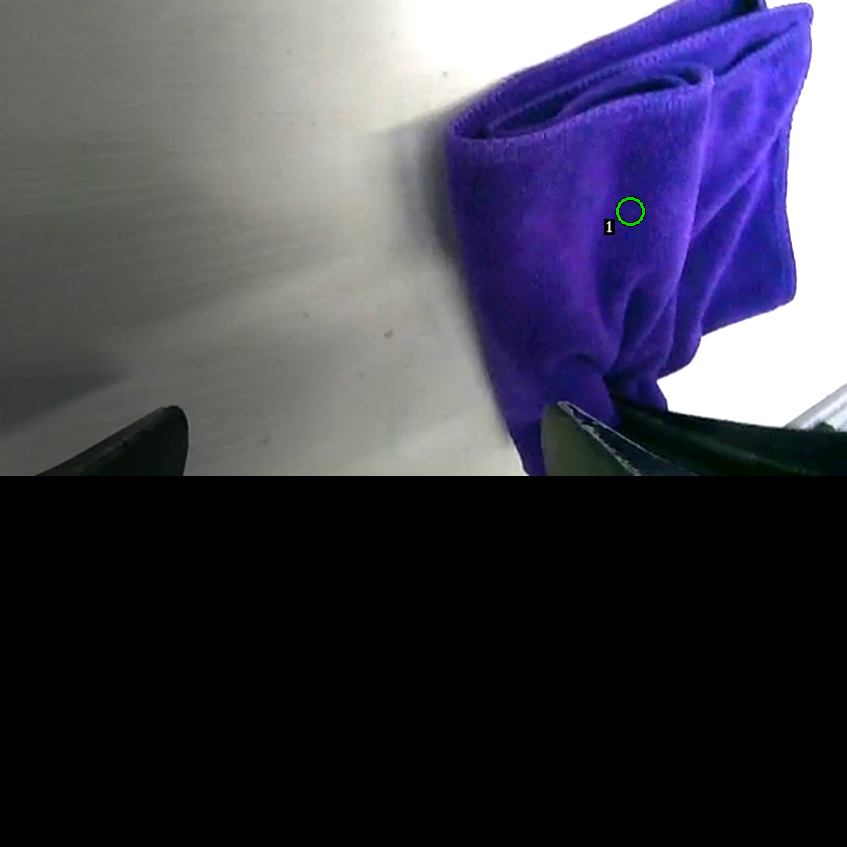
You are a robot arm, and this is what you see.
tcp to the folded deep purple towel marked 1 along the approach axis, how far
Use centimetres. 7.2
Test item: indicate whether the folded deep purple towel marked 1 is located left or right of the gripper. right
